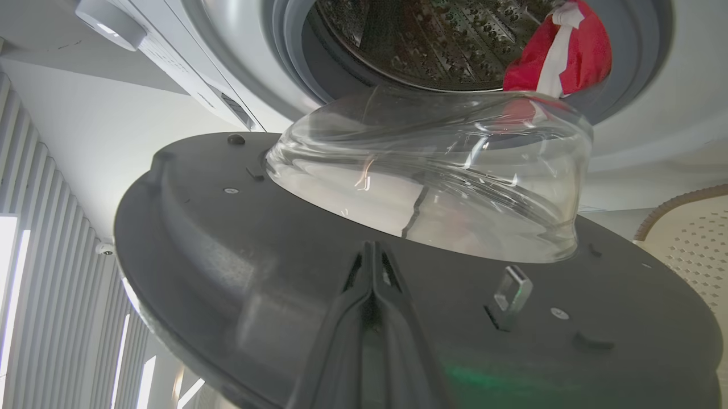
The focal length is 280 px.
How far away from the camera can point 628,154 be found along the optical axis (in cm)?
27.5

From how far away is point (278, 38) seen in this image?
228 mm

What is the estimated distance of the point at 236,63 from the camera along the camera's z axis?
277 mm

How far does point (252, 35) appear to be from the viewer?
0.230 m

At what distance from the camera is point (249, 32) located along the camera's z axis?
0.741 ft

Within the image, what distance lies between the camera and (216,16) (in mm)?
212

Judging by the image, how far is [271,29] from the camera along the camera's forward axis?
0.218 meters
